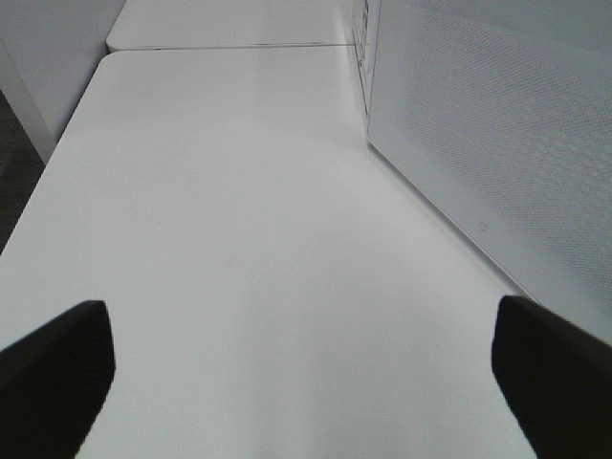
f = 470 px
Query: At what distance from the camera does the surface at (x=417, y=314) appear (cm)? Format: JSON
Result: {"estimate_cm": 37.4}
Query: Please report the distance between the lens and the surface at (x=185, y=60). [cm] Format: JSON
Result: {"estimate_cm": 65.6}
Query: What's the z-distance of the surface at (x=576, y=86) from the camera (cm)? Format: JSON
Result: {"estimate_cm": 26.9}
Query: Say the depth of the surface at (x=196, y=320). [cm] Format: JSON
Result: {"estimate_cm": 37.6}
